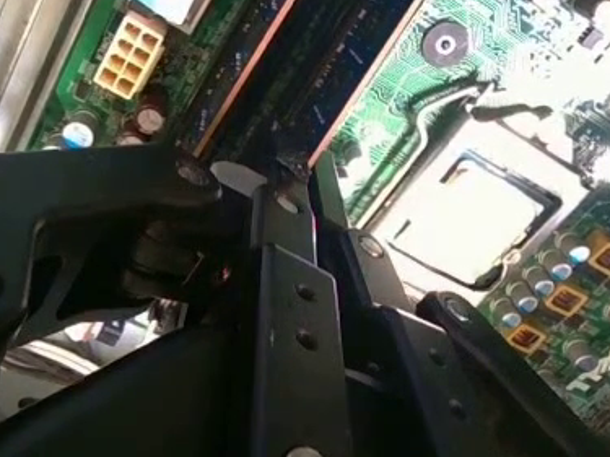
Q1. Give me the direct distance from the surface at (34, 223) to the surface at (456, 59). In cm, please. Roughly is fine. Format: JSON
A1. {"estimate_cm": 12}

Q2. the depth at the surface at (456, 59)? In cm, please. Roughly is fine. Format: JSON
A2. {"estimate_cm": 17}

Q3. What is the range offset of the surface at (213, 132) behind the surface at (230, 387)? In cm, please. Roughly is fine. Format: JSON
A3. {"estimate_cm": 7}

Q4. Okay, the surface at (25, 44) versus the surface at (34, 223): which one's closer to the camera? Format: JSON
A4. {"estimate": "surface at (34, 223)"}

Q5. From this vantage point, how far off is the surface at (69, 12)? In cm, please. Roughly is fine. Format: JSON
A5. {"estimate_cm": 16}

